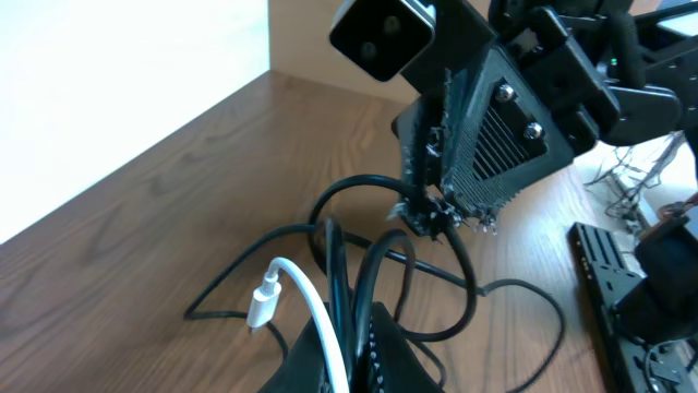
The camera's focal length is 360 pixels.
Of point (387, 103) and point (62, 78), which lies nearer to the camera?
point (62, 78)

What is the depth value of point (642, 309)? Use millimeters. Roughly is fine. Number only.
396

If you stretched a string from point (136, 253) straight to point (642, 309), how long would it be? Use millimeters. Roughly is fine. Number only.
605

Range to point (22, 44)? Use millimeters. Roughly is fine. Number only.
392

I want to know how far point (84, 147) is from the camera. Use millimeters. Roughly is fine. Number only.
499

Taking 200 mm as the threshold, is point (543, 272) beyond it from the camera? True or false?
true

I want to know how far point (136, 253) is from the camera. Use millimeters. Roughly is fine. Number only.
443

